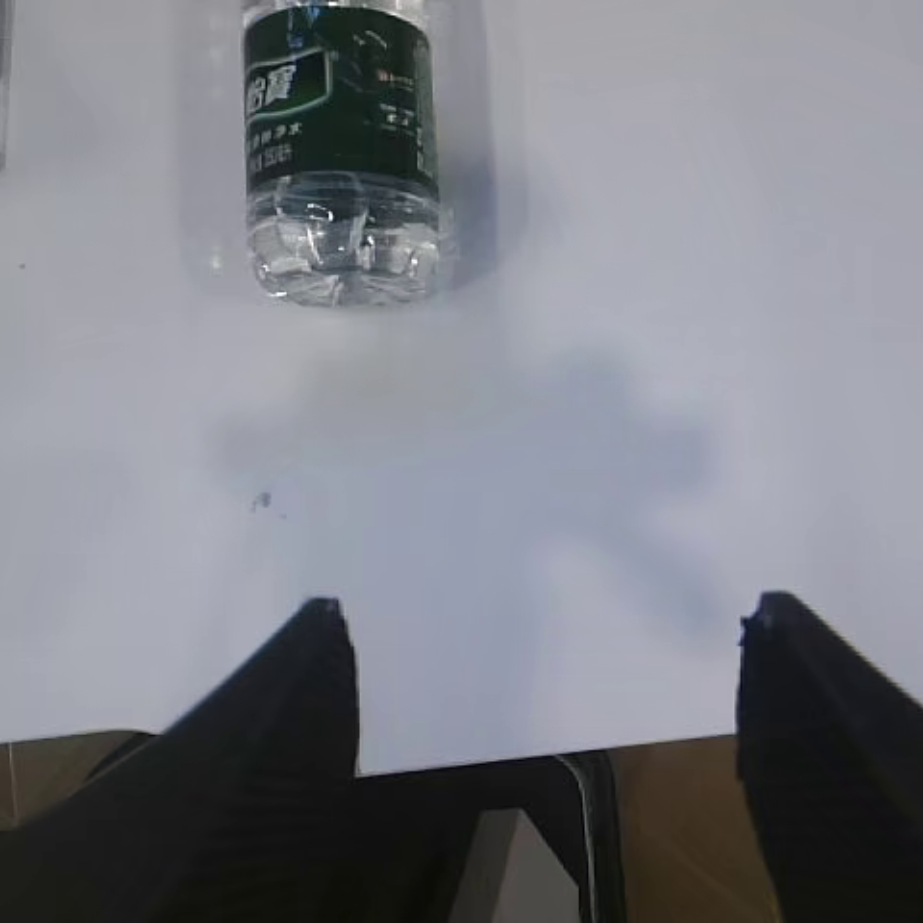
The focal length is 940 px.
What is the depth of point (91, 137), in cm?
35.2
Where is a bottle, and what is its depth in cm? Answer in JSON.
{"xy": [349, 231], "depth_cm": 28.3}
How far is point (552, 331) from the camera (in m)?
0.331
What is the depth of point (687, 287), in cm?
32.9
